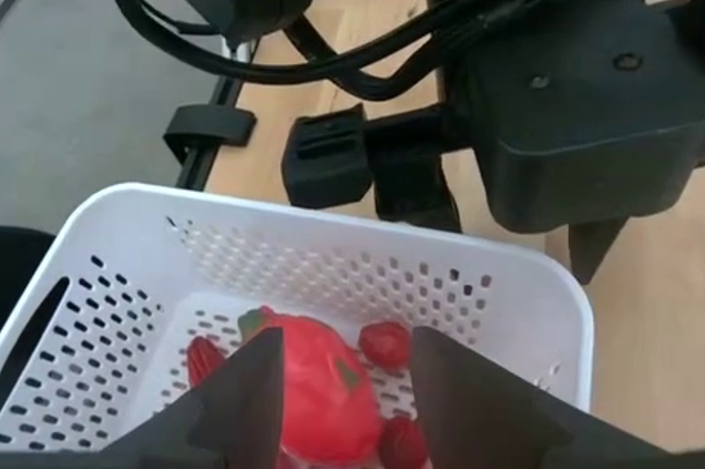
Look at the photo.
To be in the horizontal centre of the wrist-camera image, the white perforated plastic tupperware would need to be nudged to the right.
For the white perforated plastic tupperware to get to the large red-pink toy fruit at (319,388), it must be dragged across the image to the right.
